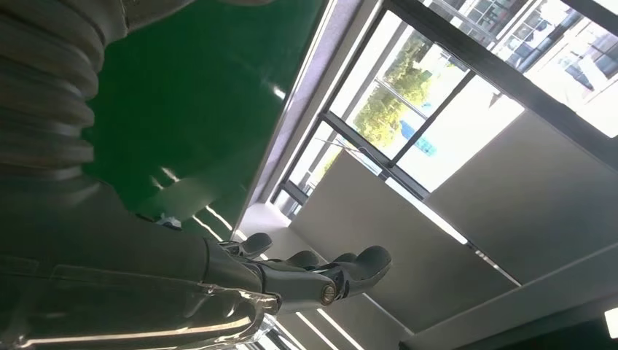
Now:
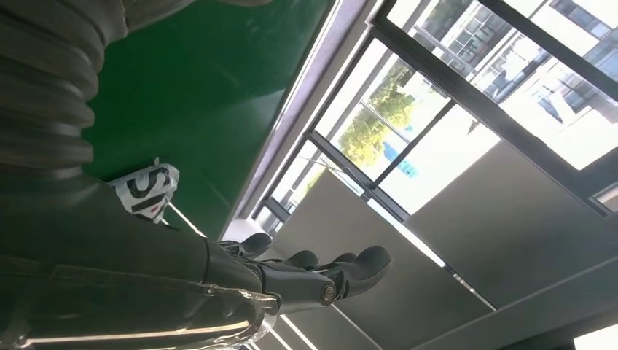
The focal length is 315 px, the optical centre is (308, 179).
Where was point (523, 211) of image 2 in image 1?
[549, 185]
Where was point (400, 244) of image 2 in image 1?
[420, 223]
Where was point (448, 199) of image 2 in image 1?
[469, 176]
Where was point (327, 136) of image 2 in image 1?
[342, 116]
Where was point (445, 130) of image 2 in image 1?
[465, 105]
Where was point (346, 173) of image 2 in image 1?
[363, 153]
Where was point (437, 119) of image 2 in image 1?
[455, 94]
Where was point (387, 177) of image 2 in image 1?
[405, 155]
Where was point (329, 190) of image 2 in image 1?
[346, 172]
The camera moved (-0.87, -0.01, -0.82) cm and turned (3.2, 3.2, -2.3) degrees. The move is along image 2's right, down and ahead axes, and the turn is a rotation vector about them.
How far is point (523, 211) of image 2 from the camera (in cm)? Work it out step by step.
Same point in image 1: (549, 185)
Lens distortion: small
Without the rotation = (549, 185) rotated by (-3.2, -3.2, 2.3) degrees = (522, 211)
Shift in x = 522 - 523 = -1 px, too small to triangulate
Depth ≈ 233.0 cm
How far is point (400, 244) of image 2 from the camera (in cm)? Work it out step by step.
Same point in image 1: (420, 223)
Lens distortion: small
Without the rotation = (420, 223) rotated by (-3.2, -3.2, 2.3) degrees = (399, 244)
Shift in x = 399 - 400 = -1 px, too small to triangulate
Depth ≈ 293.5 cm
